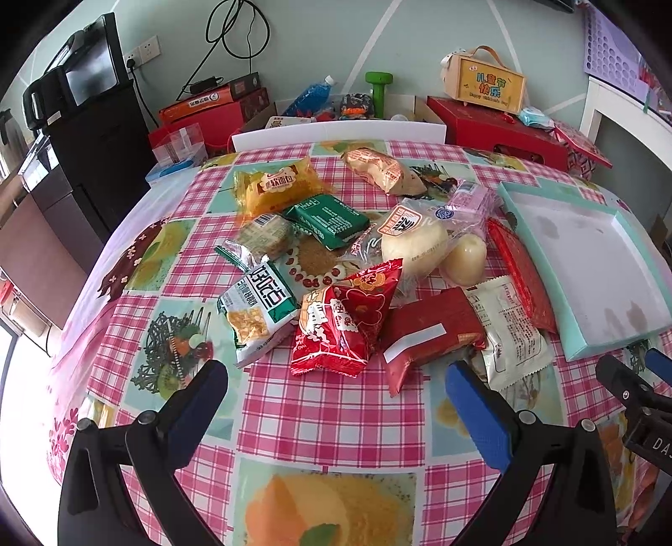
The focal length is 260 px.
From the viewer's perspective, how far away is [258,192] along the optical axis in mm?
247

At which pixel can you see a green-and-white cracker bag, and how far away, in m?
(259, 310), 0.173 m

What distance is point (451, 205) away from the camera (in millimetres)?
227

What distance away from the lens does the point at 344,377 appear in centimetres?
16.8

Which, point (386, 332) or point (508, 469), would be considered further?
point (386, 332)

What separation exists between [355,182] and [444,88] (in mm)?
537

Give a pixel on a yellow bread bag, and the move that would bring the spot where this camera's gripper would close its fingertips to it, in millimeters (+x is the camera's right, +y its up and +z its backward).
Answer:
(273, 184), offset (-64, 144, -118)

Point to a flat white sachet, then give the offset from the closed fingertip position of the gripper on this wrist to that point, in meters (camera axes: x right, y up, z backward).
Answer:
[511,332], offset (0.127, 0.004, -0.022)

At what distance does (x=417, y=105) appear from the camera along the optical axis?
539mm

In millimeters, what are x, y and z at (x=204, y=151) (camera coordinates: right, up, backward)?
(-320, 337, -509)

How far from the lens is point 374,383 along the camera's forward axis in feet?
0.536

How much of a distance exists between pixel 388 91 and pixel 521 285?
664 mm

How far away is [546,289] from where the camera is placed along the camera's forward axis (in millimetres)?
180

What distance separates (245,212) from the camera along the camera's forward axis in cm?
25.4

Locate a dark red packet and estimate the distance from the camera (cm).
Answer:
(428,332), 15.7 cm

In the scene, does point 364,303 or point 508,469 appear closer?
point 508,469

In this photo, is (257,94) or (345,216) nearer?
(345,216)

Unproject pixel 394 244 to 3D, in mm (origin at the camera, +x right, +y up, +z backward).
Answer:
(43, 32, -182)

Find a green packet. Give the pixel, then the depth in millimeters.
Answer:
[332,220], 226 millimeters

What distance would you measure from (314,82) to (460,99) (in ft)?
1.288

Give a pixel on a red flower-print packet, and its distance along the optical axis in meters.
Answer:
(344, 324), 0.135 meters

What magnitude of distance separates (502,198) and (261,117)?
571 mm

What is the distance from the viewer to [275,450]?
13.9 cm
